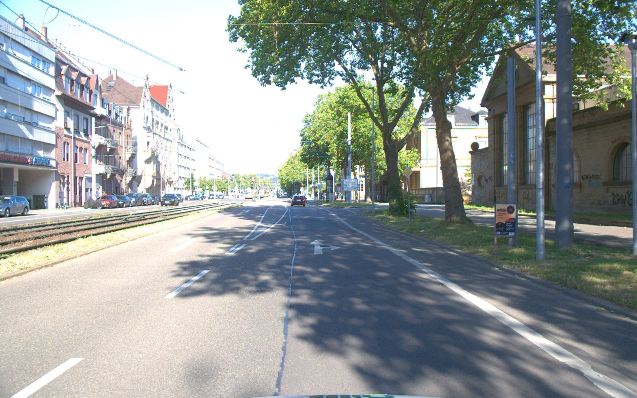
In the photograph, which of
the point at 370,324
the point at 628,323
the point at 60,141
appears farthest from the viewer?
the point at 60,141

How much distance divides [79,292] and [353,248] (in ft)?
30.9

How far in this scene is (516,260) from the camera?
12.5m

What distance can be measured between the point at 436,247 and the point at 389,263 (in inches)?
205

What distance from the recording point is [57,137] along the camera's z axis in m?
57.5

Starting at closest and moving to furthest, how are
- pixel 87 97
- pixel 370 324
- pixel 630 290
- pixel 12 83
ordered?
pixel 370 324 < pixel 630 290 < pixel 12 83 < pixel 87 97

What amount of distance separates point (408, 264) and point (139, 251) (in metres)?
7.03

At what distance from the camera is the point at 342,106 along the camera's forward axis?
68220 millimetres

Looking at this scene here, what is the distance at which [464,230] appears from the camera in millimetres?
20631

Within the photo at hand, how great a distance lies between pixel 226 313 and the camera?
698 cm

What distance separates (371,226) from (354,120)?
1493 inches

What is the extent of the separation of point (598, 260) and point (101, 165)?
230ft

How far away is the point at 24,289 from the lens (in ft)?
27.5

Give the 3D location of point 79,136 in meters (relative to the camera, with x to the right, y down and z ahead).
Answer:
(-29.15, -6.70, 63.95)

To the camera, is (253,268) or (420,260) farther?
(420,260)

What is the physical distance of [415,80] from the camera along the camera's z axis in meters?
33.8

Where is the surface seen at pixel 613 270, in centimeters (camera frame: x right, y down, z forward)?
(536, 132, 992)

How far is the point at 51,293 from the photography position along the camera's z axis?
817 cm

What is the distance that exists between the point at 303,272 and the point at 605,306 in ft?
17.9

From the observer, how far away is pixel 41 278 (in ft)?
31.3

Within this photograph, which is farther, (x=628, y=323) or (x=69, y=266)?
(x=69, y=266)

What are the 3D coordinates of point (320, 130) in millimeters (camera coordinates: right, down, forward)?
(-345, -7643, 66276)
